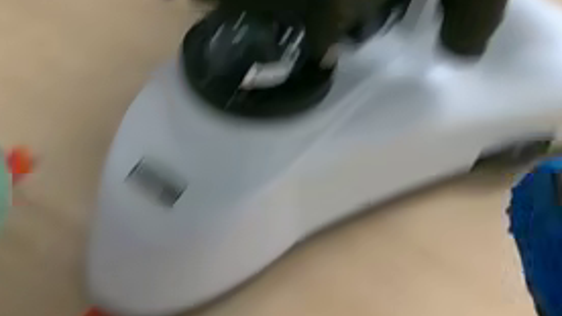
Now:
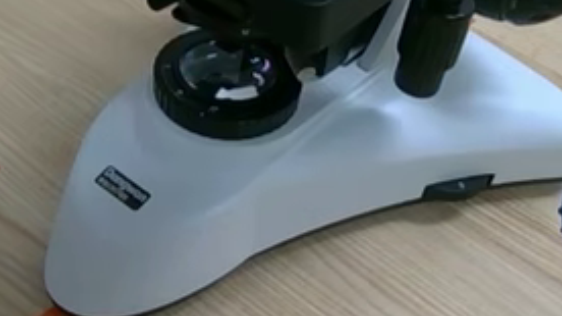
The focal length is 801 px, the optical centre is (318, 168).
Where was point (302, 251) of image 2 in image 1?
[355, 232]
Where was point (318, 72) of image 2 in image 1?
[355, 42]
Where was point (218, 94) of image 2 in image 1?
[247, 77]
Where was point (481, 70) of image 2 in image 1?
[532, 24]
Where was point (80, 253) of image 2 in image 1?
[118, 252]
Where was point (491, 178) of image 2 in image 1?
[549, 141]
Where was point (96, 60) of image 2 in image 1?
[130, 42]
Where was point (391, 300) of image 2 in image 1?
[448, 278]
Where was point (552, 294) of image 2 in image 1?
out of view
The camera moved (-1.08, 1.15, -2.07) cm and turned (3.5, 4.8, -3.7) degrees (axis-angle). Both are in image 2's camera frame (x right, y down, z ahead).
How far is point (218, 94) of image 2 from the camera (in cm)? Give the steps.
In image 1: (247, 77)
Lens distortion: small
Corrected for the turn = (247, 77) rotated by (-3.5, -4.8, 3.7) degrees = (184, 119)
Parallax in x = 184 - 218 = -34 px
Pixels from centre = 184 - 318 = -134 px
Depth = (focal length · move right - pixels from centre · move ahead) / parallax = (801 · (-1.08) - (-134) · (-2.07)) / (-34) = (-865.08 - 277.38) / (-34) = -1142.46 / (-34) = 33.6 cm
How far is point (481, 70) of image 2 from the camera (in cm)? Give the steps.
In image 1: (532, 24)
Lens distortion: small
Corrected for the turn = (532, 24) rotated by (-3.5, -4.8, 3.7) degrees = (467, 88)
Parallax in y = 88 - 70 = 18 px
Pixels from centre = 88 - 168 = -80 px
Depth = (focal length · move down - pixels from centre · move ahead) / parallax = (801 · 1.15 - (-80) · (-2.07)) / 18 = (921.15 - 165.6) / 18 = 755.55 / 18 = 42.0 cm
